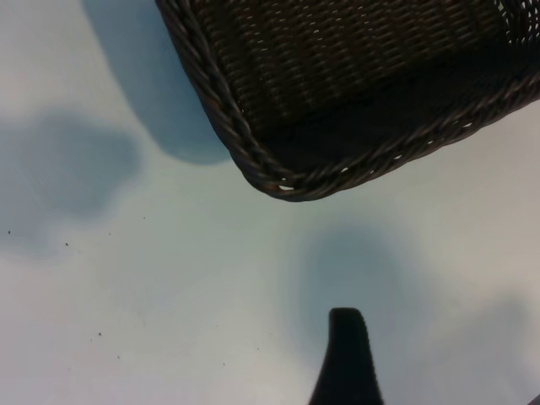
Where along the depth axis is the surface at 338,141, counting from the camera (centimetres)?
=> It's about 27.3 centimetres away.
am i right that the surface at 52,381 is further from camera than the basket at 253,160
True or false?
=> True
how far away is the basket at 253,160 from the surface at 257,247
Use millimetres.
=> Estimated: 104 millimetres.
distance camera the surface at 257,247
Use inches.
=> Depth: 12.5 inches.
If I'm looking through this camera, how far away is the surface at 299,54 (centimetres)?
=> Roughly 32.3 centimetres.
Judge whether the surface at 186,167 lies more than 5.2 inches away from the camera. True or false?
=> True
